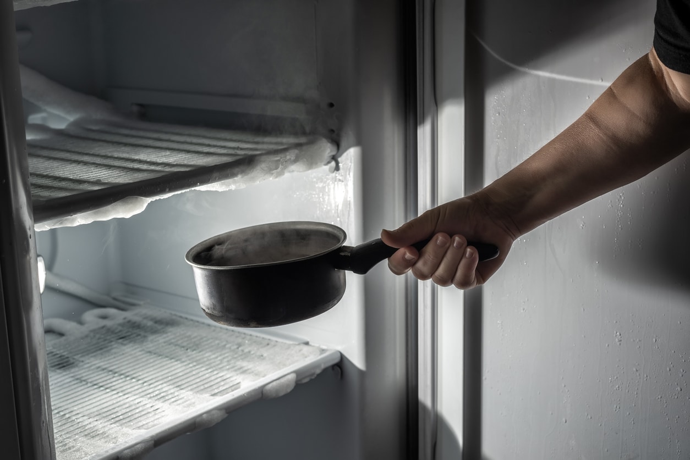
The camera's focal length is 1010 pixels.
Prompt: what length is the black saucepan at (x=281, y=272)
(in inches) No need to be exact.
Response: 12

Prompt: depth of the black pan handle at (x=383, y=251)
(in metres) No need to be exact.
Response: 1.00

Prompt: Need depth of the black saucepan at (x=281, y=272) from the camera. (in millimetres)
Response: 975

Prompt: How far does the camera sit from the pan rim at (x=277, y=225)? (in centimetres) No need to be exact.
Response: 110

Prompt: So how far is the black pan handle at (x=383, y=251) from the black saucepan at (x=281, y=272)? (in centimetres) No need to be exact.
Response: 11

